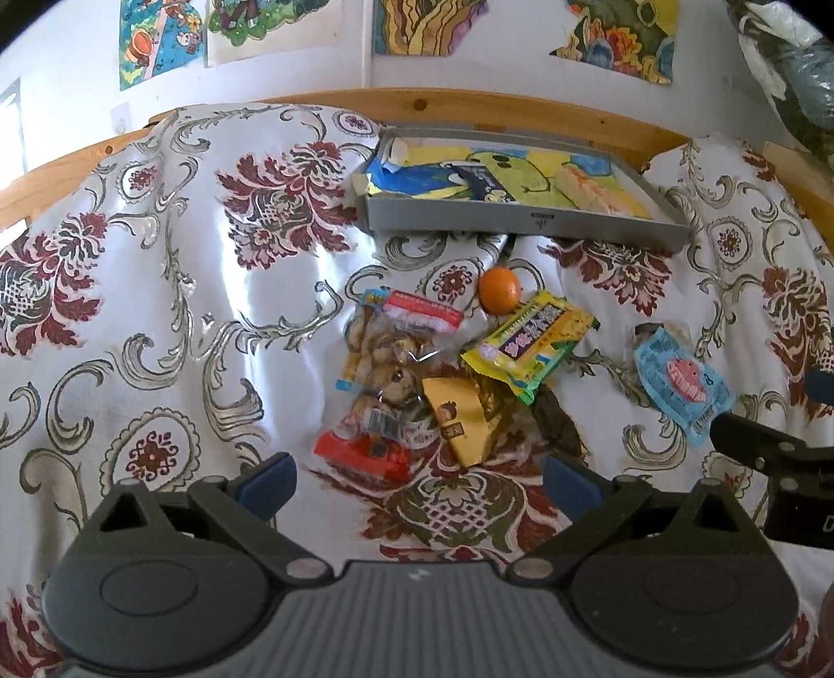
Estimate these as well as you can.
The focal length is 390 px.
One person says the blue packet near (683, 384) is left of the yellow wrapper in the camera view; another says right. Which word did the correct person use: left or right?
right

Would a person facing the camera see the blue packet near (683, 384) to the right of the yellow wrapper?
no

If you cut the photo in half but wanted to keep the part of the floral cloth near (183, 313), which half would you keep, left or right?
left

